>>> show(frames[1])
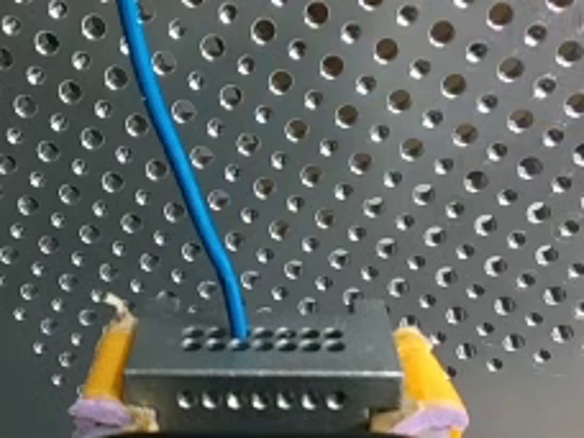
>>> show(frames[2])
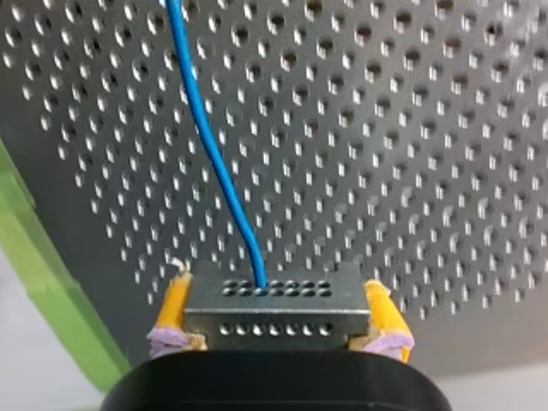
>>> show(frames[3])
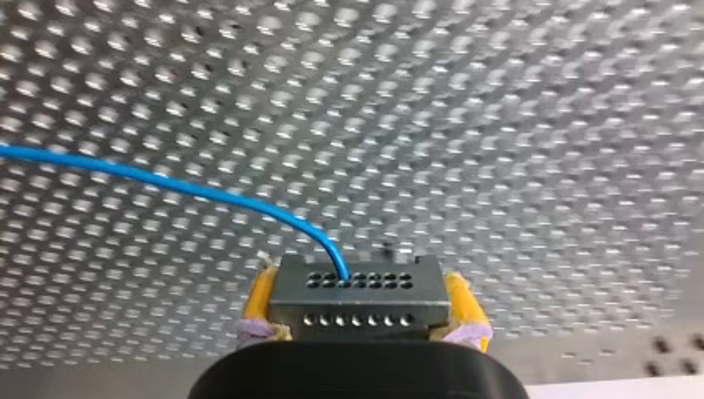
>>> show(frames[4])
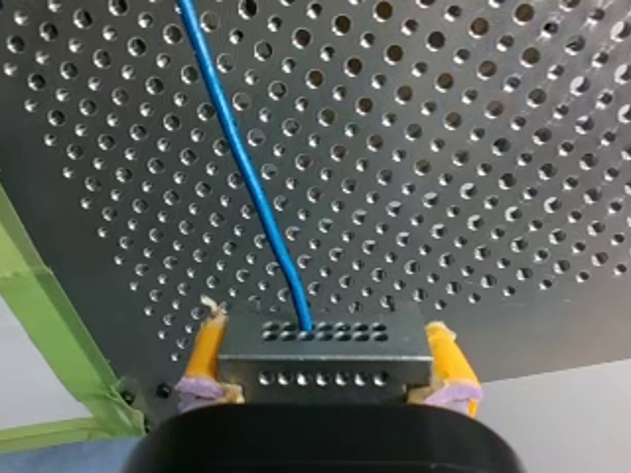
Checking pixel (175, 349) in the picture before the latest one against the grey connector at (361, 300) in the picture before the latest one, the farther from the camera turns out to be pixel (175, 349) in the picture before the latest one.
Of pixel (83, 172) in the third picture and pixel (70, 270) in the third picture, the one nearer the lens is pixel (83, 172) in the third picture.
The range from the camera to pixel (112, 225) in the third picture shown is 13.1 in.
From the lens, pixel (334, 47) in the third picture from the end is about 10.6 in away.
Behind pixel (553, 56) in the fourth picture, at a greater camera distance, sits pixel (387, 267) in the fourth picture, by 2.6 in.
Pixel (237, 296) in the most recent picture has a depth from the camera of 14.5 in.
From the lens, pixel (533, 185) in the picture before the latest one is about 12.4 in away.
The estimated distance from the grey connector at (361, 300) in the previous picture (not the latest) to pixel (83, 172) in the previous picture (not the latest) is 10.1 in.
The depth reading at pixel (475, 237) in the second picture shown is 12.3 in.
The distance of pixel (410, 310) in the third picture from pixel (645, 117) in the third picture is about 9.4 in.
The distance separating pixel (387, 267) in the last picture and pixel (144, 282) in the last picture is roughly 5.9 in.
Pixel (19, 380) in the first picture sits 14.5 in from the camera.
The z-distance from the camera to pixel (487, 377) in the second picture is 14.5 in.
